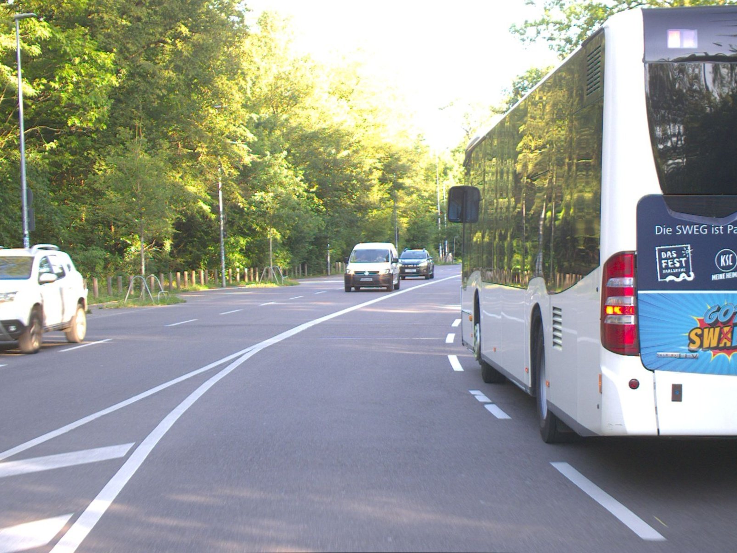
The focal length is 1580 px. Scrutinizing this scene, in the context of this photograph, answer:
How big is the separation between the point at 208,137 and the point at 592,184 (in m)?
54.6

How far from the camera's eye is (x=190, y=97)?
6861cm

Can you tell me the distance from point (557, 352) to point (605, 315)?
2536 millimetres

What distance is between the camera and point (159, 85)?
62.4 meters

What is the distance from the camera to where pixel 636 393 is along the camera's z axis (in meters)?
8.33

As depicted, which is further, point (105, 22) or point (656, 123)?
point (105, 22)

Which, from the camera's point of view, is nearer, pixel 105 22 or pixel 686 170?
pixel 686 170

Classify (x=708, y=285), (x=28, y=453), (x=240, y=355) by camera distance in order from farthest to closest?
(x=240, y=355) > (x=28, y=453) > (x=708, y=285)

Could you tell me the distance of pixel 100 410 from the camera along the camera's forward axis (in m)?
15.5

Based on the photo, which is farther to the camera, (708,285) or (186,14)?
(186,14)

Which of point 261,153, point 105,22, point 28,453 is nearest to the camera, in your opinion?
point 28,453

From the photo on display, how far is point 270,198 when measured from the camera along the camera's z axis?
72559 mm

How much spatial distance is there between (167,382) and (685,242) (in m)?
11.4

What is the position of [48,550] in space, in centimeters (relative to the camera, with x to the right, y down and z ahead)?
(-167, 142, 825)

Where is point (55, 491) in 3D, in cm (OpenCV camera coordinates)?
(-206, 140, 1039)

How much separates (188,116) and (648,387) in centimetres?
5630

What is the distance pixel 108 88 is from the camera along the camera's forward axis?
5947cm

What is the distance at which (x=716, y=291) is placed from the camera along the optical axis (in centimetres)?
821

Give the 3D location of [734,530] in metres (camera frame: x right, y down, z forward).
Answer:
(2.02, 1.39, 8.69)

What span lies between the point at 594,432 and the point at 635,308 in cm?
169

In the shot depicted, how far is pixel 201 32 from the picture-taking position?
211 feet

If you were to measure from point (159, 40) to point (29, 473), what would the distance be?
53259 mm

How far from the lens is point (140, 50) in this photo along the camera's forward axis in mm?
62245
